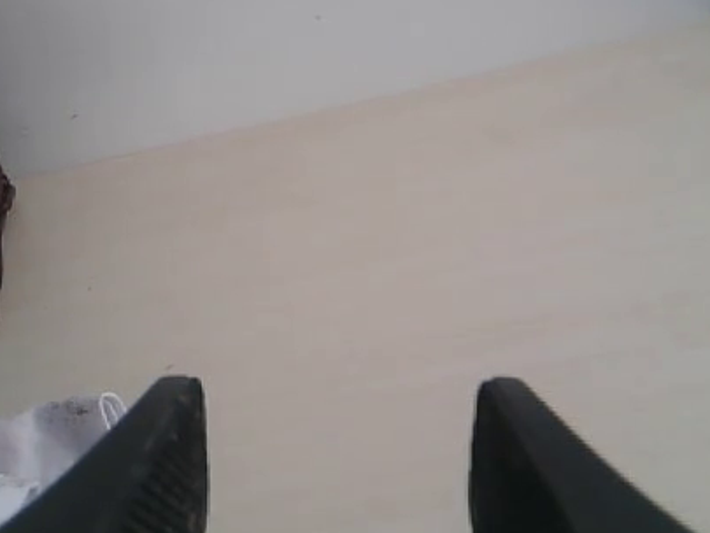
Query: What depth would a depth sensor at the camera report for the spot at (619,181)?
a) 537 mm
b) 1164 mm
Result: a
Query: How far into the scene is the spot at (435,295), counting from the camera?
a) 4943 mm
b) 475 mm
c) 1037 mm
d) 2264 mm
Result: b
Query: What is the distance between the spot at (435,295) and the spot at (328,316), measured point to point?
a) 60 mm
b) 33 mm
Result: a
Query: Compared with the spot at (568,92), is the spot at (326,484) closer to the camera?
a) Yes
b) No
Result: a
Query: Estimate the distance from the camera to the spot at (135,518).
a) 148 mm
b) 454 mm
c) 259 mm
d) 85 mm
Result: d
